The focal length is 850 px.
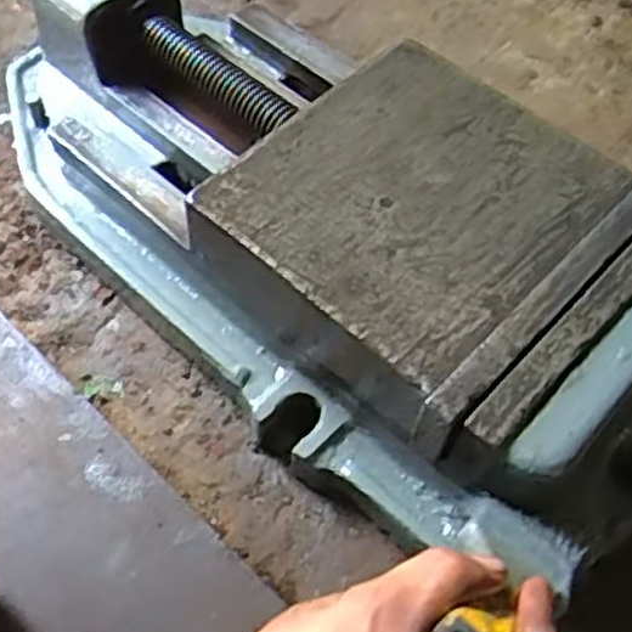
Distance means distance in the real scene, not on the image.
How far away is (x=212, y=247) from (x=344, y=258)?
72 millimetres

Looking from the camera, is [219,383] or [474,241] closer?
[474,241]

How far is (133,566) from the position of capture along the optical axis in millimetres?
425

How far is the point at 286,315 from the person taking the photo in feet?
1.39

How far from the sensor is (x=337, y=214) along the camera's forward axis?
1.378ft

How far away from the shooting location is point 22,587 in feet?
1.36

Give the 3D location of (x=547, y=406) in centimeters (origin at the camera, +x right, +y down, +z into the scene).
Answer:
(9.9, 3.9, 37.1)

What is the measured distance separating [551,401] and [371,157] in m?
0.16

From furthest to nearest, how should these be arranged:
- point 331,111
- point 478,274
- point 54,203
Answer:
point 54,203 → point 331,111 → point 478,274

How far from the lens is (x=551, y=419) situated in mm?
369

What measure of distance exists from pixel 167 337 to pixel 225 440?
0.08m

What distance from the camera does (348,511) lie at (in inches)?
18.10

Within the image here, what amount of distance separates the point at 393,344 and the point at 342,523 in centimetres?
12.6

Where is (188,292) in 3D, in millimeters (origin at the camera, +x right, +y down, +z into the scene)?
(-76, -14, 500)

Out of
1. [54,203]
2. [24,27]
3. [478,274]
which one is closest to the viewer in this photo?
[478,274]

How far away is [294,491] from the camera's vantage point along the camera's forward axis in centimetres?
46.6

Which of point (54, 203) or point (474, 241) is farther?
point (54, 203)

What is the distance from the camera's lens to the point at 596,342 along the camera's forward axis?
1.282 feet

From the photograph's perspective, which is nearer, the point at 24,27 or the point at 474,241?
the point at 474,241

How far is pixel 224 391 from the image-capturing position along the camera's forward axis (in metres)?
0.49

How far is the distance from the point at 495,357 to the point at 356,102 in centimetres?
16.9

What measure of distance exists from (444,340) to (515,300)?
0.135ft

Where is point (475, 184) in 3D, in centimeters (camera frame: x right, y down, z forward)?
(8.2, -6.8, 43.8)
